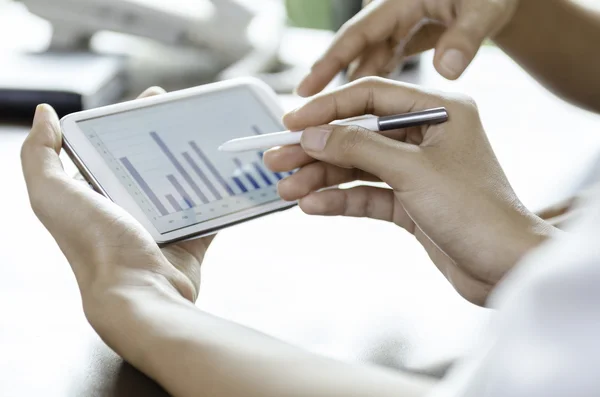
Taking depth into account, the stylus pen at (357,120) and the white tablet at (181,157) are 11.5cm apart.
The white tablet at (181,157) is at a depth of 74.7cm.
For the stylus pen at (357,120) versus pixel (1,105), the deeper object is pixel (1,105).
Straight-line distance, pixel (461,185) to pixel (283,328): 12.6cm.
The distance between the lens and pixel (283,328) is 67.5cm.
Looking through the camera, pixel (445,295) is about 71.5cm away.
